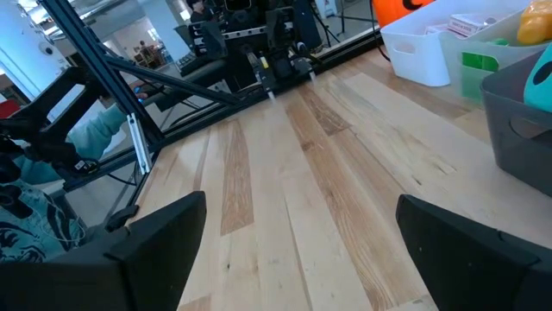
tool tip to the white bin at (415, 51), in tool frame
I need it in cm. Return JSON. Positive means right and down and forward. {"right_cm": 19.2, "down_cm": -5.6, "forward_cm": 34.1}
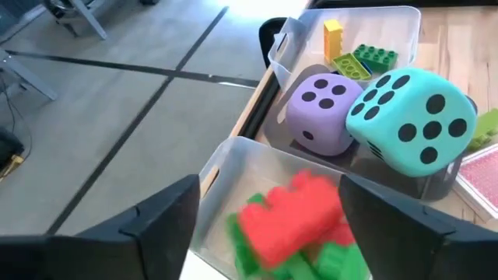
tool tip to the teal die at (412, 117), in tool frame
I need it in cm. Return JSON. Count right and down and forward as positive. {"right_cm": 12.8, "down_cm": -0.2, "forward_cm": 11.2}
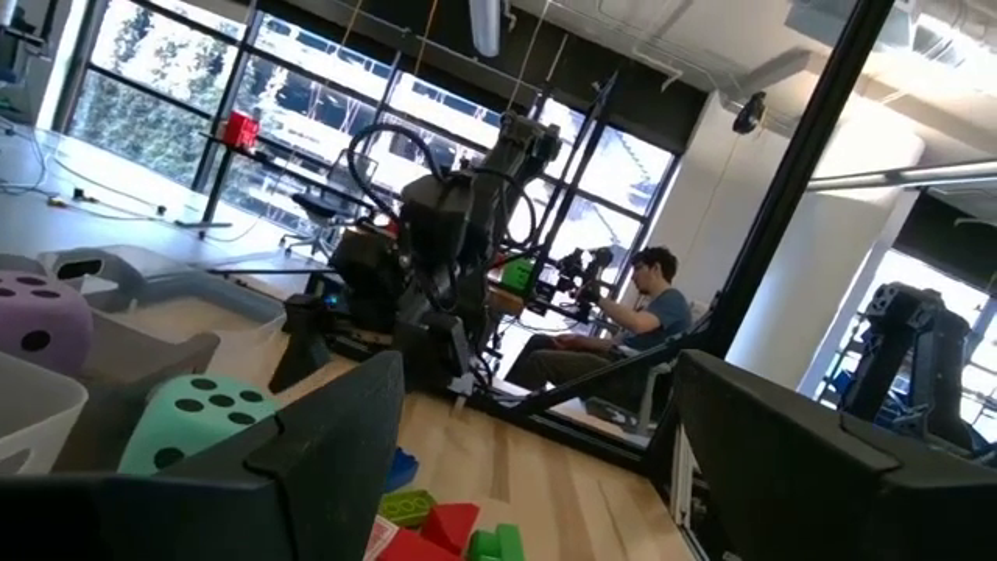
tool tip to the green brick at (407, 505), in tool frame
I need it in cm. Return JSON. Count right and down and forward as positive. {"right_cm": -9.0, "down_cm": 26.2, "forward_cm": 23.6}
